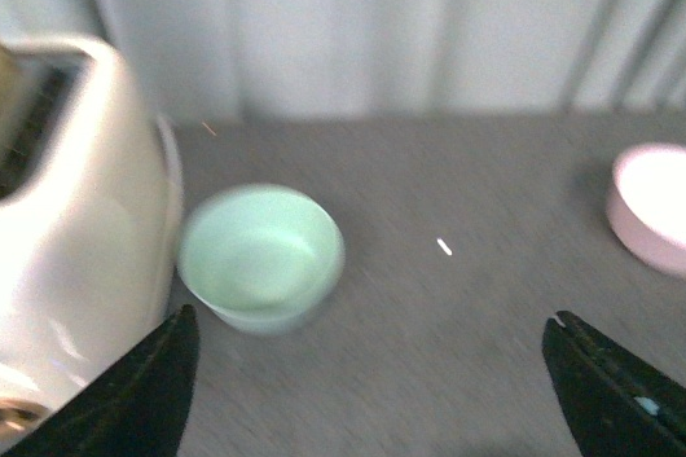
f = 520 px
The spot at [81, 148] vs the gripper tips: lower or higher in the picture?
The spot at [81, 148] is higher in the picture.
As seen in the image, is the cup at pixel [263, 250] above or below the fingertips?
The cup at pixel [263, 250] appears above the fingertips in the image.
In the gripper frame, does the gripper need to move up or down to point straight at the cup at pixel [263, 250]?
Go down.
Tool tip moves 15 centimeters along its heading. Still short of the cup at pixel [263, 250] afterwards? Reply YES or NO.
YES
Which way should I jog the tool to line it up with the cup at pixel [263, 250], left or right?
I'd say left.
